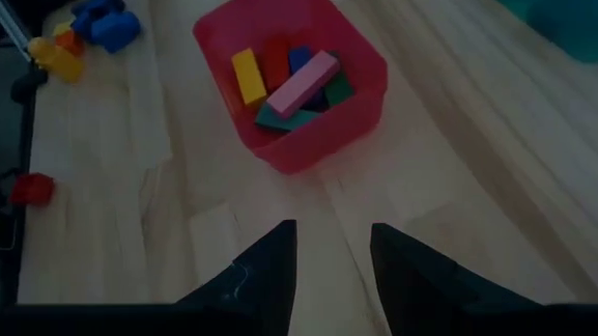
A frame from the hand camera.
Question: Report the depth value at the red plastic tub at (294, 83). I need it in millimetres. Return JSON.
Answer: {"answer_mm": 320}

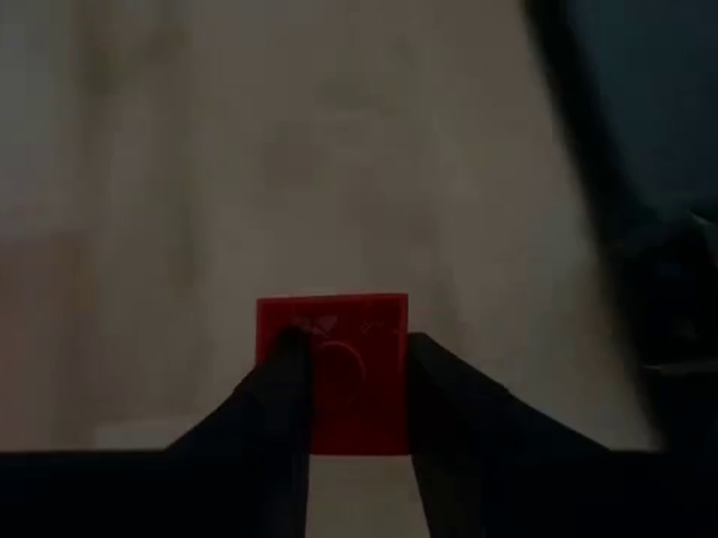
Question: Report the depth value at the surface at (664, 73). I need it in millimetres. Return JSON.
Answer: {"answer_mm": 214}

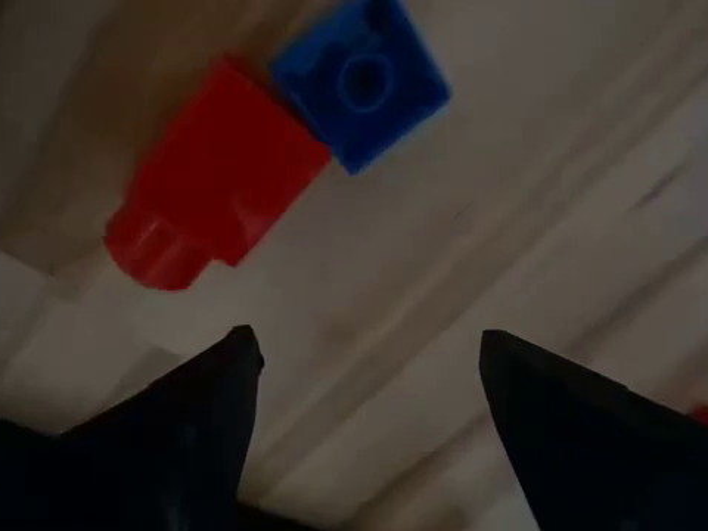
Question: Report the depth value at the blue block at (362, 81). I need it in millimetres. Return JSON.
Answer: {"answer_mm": 111}

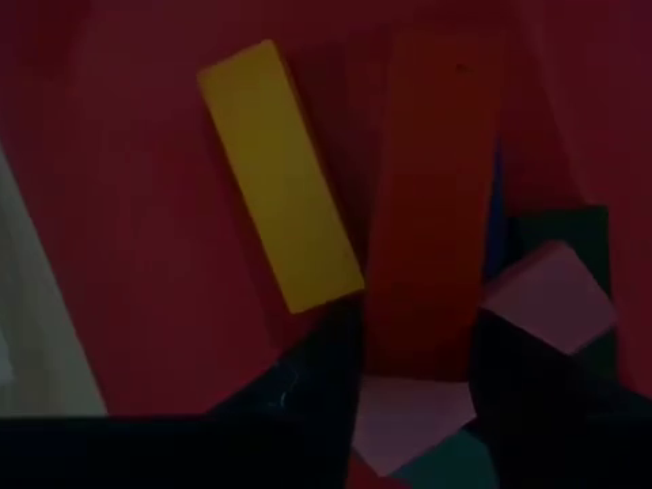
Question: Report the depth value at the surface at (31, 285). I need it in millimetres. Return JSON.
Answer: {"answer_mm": 165}

